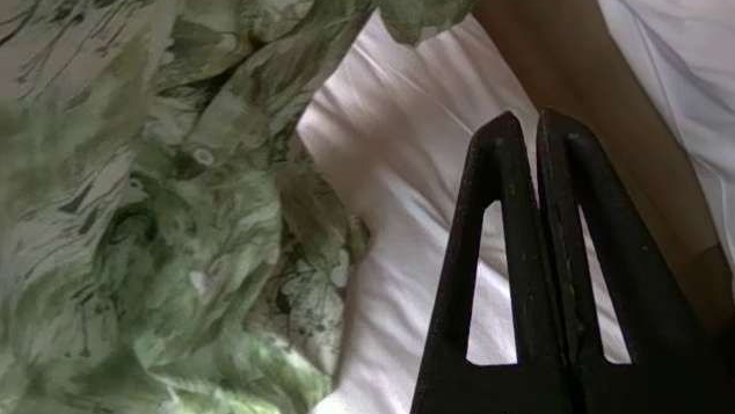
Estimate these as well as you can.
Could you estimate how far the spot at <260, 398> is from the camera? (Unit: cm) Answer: 64.0 cm
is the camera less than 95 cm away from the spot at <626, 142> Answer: No
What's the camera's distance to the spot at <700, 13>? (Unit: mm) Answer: 1244 mm
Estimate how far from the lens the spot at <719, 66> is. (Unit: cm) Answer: 124.6 cm
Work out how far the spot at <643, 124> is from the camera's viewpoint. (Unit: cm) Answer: 158.1 cm
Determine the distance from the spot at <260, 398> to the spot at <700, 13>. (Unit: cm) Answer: 103.7 cm
